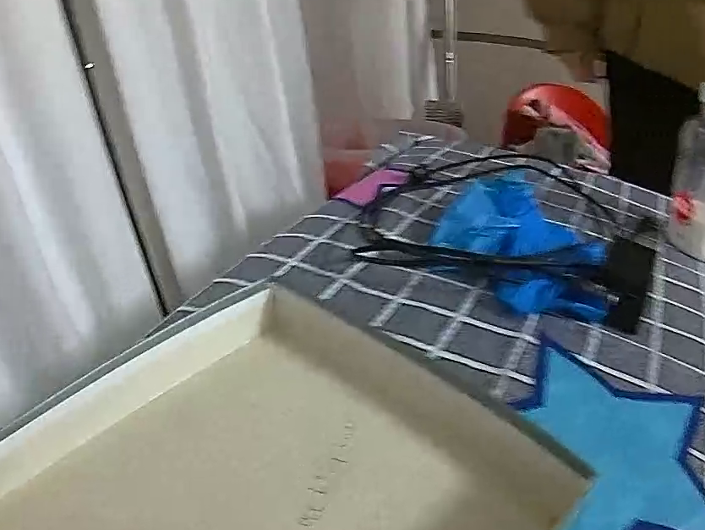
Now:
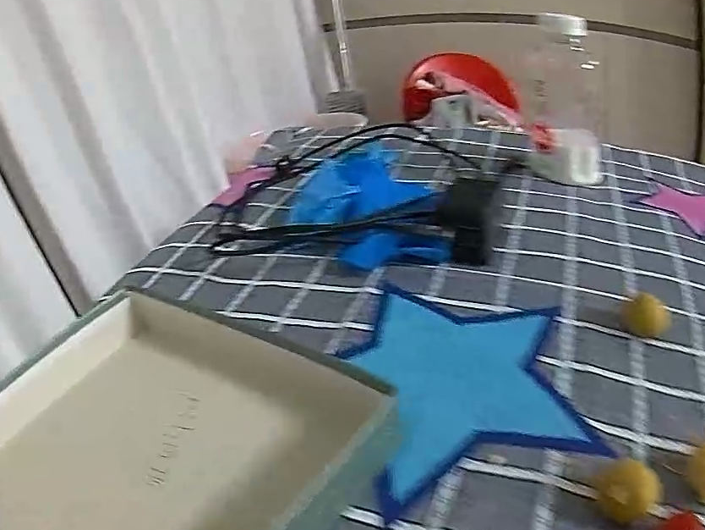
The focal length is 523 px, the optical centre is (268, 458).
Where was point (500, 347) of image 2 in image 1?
[657, 431]
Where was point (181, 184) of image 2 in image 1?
[279, 165]
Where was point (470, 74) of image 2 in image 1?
[574, 110]
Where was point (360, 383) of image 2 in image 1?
[553, 456]
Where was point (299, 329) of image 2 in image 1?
[456, 366]
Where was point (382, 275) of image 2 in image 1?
[537, 323]
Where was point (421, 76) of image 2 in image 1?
[527, 102]
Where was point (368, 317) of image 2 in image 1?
[529, 370]
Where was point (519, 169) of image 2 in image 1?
[652, 232]
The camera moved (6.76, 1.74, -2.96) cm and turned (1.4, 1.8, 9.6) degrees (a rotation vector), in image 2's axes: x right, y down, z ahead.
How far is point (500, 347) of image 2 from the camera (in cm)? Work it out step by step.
In image 1: (657, 431)
Lens distortion: too large to triangulate
Estimated depth ≈ 25.4 cm
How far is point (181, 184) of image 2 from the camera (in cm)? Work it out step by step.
In image 1: (279, 165)
Lens distortion: too large to triangulate
Estimated depth ≈ 84.3 cm
